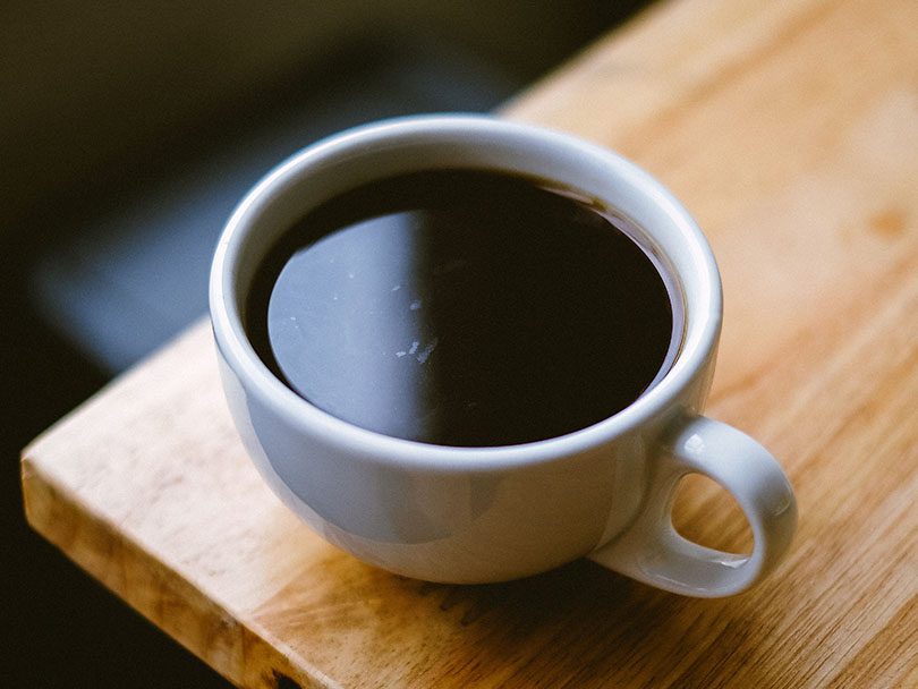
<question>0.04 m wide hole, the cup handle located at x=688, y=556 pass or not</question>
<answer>Yes.</answer>
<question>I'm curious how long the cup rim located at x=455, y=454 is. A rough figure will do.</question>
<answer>About 0.10 m.</answer>
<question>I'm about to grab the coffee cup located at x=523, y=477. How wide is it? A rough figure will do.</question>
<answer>About 0.09 m.</answer>
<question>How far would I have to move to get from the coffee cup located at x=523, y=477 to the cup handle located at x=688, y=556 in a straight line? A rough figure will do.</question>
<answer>About 0.05 m.</answer>
